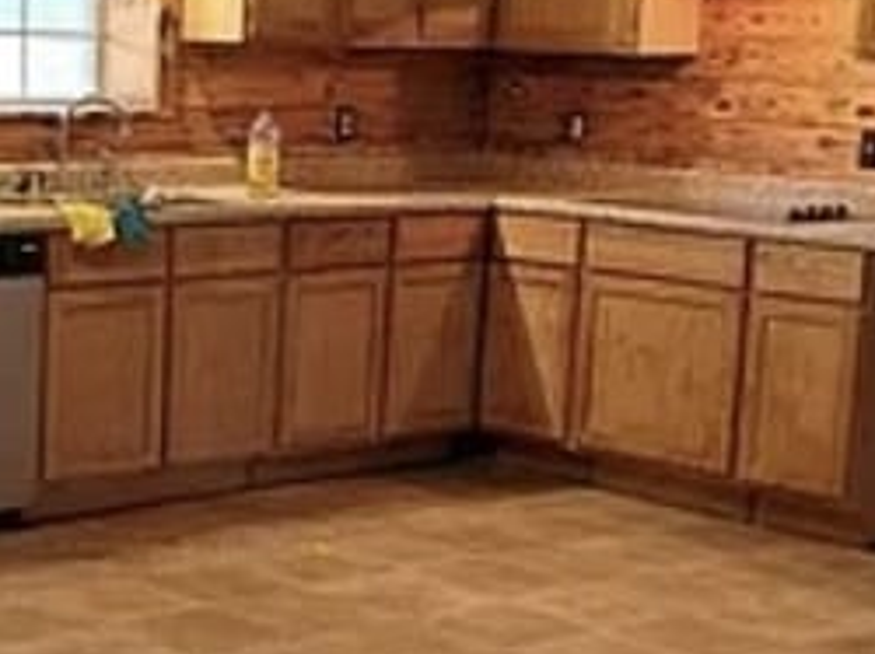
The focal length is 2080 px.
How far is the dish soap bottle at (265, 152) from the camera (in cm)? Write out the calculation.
Endpoints: (263, 110), (263, 194)
Physical span ~ 27.9 cm
Span in the image = 194 - 110 = 84 px
Distance = focal length * physical span / span in the image = 2080 * 27.9 / 84 = 690.9 cm
